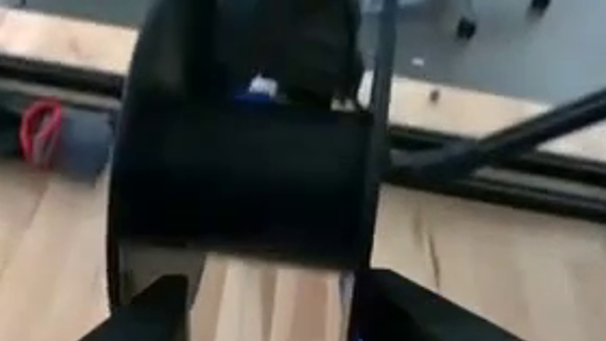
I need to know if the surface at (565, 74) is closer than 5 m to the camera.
yes
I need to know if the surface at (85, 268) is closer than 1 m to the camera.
yes
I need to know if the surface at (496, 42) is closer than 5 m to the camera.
yes
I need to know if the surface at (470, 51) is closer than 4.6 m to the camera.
yes
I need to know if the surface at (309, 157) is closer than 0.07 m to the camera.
no
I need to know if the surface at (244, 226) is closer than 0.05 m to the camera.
no
